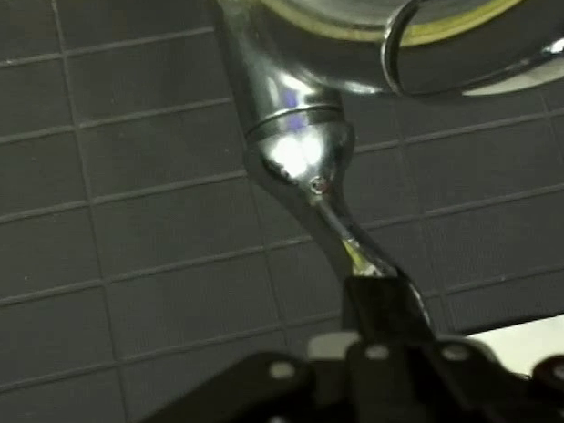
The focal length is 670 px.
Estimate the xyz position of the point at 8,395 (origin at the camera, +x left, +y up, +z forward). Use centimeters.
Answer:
(15.2, -10.2, 36.3)

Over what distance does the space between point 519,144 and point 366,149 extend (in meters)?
0.100

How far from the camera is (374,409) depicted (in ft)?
0.328

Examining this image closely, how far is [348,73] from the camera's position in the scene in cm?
22.9

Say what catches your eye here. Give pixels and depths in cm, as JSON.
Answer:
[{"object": "lever handle", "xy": [344, 237], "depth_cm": 26.7}]

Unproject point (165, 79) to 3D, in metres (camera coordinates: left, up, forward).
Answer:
(0.072, 0.081, 0.415)

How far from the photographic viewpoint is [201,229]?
39.7cm

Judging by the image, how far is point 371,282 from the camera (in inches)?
6.39

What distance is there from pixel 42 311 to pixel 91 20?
0.594ft

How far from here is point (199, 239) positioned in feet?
1.298

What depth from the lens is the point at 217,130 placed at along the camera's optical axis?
0.413m

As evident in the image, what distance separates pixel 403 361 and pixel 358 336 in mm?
14

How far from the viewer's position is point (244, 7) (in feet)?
0.897

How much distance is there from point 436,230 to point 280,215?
9.8 centimetres

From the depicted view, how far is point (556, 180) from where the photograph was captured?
1.422ft

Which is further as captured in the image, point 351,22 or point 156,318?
point 156,318

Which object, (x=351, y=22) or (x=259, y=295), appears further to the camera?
(x=259, y=295)

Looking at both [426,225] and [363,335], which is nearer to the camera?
[363,335]
